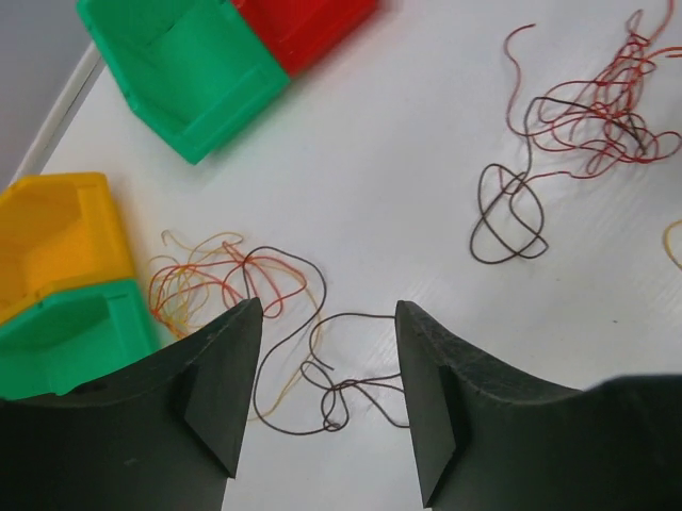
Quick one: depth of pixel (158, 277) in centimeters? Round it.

Approx. 42 cm

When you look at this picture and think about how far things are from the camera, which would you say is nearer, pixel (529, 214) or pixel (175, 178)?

Pixel (529, 214)

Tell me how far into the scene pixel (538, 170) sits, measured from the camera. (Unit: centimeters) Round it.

Approx. 31 cm

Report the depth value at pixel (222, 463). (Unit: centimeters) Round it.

Approx. 10 cm

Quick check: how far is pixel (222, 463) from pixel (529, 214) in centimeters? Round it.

Approx. 28 cm

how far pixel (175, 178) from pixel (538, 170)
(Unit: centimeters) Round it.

Approx. 34 cm

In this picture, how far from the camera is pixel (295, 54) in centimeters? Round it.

Approx. 35 cm

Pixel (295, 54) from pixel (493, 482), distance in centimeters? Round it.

Approx. 36 cm

